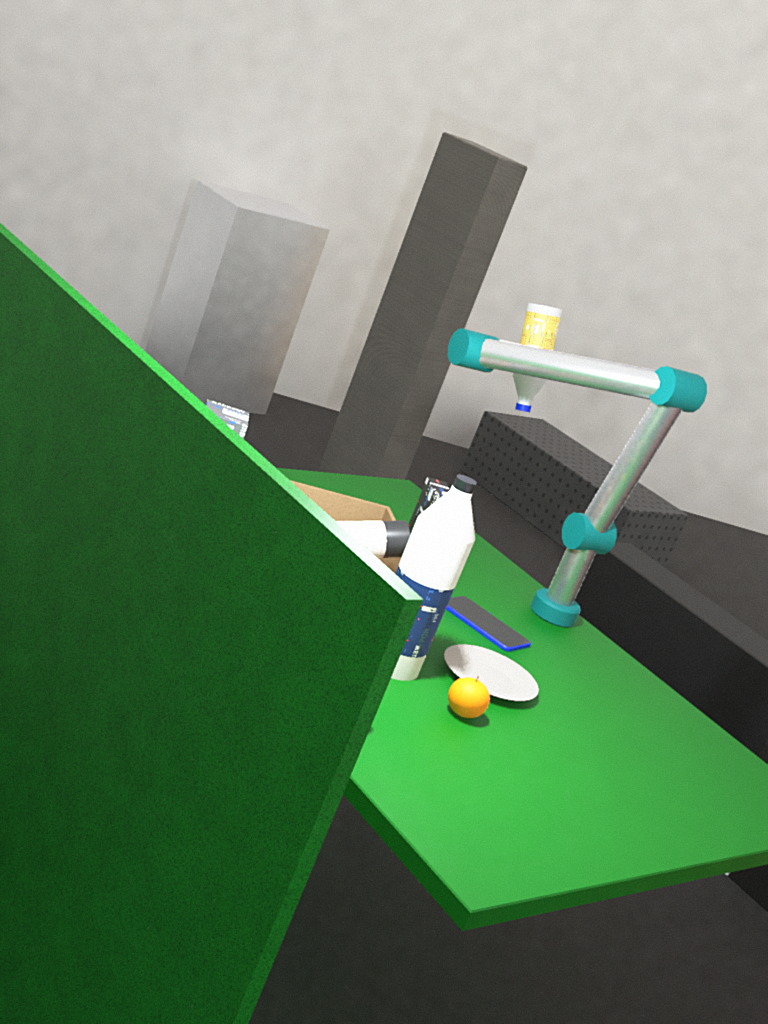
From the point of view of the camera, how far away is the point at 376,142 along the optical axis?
16.696 ft

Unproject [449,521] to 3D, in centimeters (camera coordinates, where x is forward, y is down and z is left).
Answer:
(185.4, 1.3, -9.2)

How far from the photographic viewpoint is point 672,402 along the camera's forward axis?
7.089 feet

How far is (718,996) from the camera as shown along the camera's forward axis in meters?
2.653

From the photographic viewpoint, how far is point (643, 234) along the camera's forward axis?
545.9 cm

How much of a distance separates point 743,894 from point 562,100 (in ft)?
10.741

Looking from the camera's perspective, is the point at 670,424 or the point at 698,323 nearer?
the point at 670,424

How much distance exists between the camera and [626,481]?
224.9 centimetres

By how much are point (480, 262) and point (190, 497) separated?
8.217ft

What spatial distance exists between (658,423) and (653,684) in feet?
1.473

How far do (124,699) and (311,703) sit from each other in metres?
0.341

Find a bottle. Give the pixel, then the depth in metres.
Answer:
(435, 568), 1.866 metres

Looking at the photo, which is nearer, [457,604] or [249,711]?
[249,711]

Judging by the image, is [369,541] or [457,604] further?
[457,604]

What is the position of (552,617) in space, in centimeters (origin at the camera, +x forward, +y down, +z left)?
(234.0, 18.8, -30.0)

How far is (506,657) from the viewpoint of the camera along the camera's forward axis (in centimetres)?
210.3

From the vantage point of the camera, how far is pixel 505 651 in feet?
7.099

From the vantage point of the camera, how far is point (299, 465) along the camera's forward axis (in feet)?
15.431
